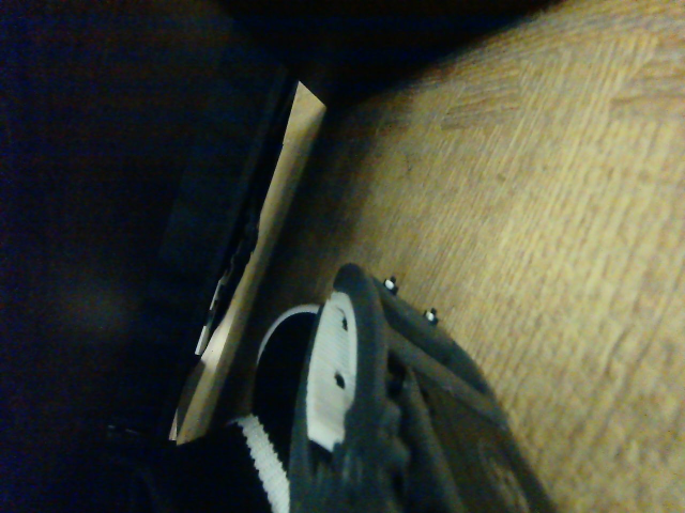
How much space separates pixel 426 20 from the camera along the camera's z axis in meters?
0.128

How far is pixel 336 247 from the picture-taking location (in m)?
0.162

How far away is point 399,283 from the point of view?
10.7 centimetres

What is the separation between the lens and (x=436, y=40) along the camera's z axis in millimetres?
134
